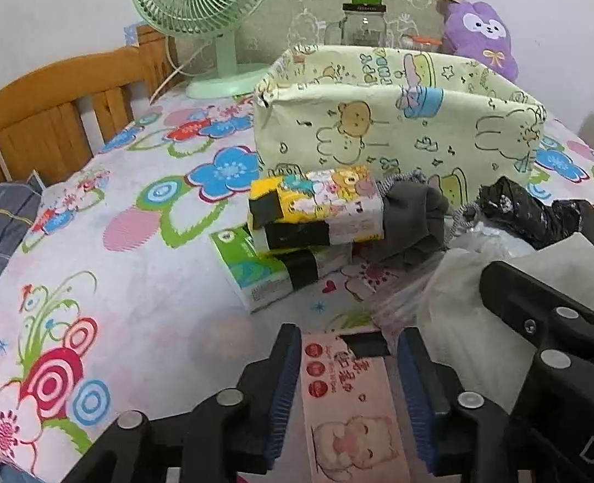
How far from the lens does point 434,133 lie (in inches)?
7.75

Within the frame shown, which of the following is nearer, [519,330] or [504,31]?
[519,330]

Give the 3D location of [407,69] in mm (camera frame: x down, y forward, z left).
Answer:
(-175, 298, -107)

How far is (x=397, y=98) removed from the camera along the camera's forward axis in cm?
18.2

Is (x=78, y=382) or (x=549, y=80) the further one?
(x=549, y=80)

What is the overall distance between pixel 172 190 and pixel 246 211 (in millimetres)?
88

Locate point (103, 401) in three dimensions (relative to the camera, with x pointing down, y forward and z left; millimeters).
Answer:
(86, 150, 111)

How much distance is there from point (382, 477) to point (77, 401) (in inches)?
6.58

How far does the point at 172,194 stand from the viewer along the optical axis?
0.295 m

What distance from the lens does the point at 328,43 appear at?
605 millimetres

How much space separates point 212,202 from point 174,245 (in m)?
0.054

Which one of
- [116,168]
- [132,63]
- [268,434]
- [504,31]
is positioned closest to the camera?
[268,434]

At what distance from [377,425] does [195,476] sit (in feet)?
0.346

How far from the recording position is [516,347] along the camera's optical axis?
9.2 centimetres

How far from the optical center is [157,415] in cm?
14.6

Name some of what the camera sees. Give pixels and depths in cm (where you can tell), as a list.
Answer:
- pink tissue pack [353,429]: 13.5 cm
- wooden headboard [45,109]
- pale green cartoon-print storage box [397,120]: 19.3 cm
- black plastic bag [535,209]: 18.5 cm
- grey cloth [414,220]: 17.4 cm

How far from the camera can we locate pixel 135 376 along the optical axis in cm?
16.3

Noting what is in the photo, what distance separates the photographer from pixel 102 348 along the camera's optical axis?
17.7 centimetres
